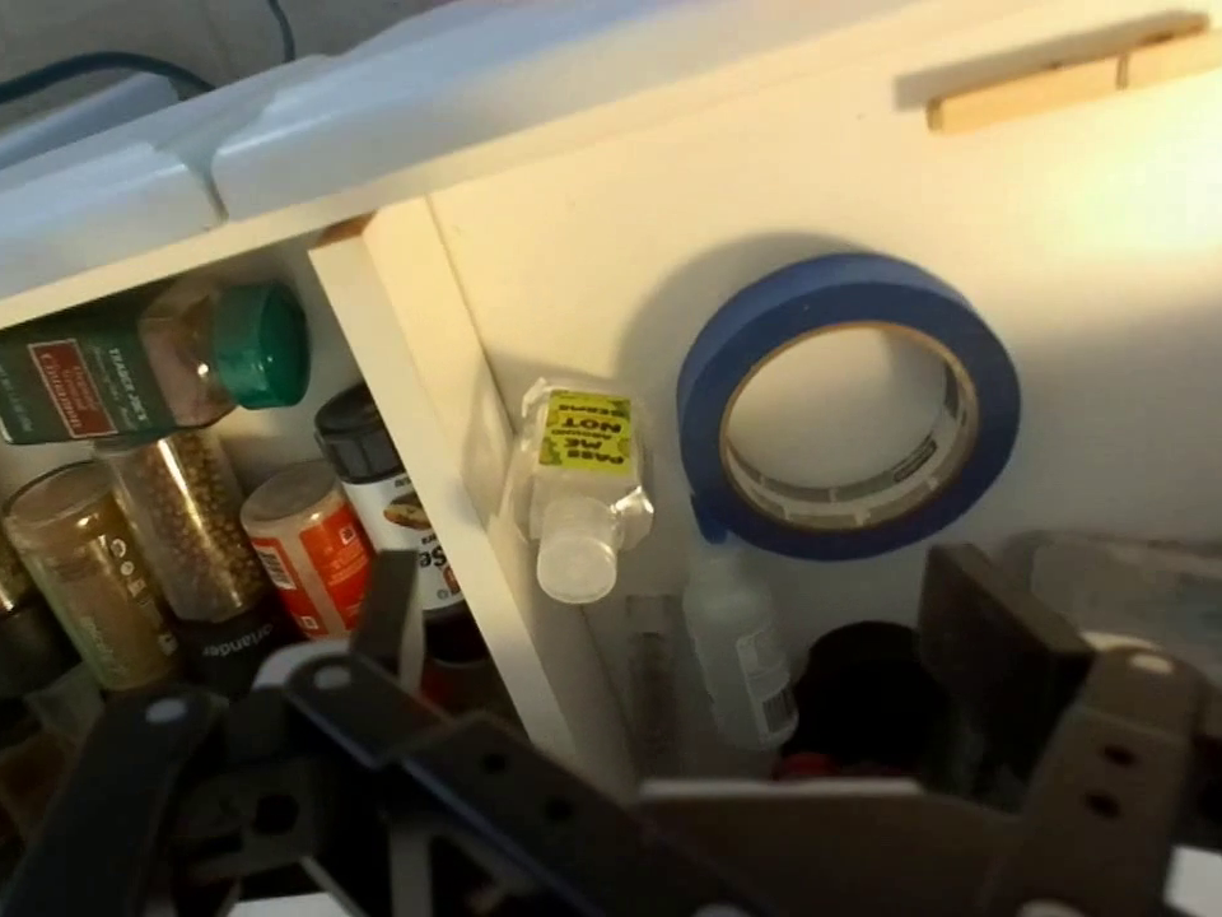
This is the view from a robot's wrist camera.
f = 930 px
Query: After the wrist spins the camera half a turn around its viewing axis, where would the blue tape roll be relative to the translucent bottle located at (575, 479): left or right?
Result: left
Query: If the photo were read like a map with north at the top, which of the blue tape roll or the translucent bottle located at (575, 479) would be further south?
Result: the translucent bottle
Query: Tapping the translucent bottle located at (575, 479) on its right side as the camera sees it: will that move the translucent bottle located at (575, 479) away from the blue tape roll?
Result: yes
